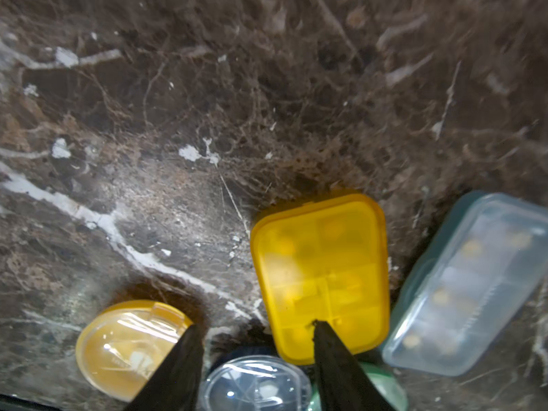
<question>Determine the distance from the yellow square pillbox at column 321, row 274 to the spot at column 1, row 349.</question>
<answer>219 millimeters</answer>
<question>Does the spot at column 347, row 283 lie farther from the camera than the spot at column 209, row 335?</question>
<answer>no</answer>
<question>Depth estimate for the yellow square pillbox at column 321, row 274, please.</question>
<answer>126 millimeters</answer>
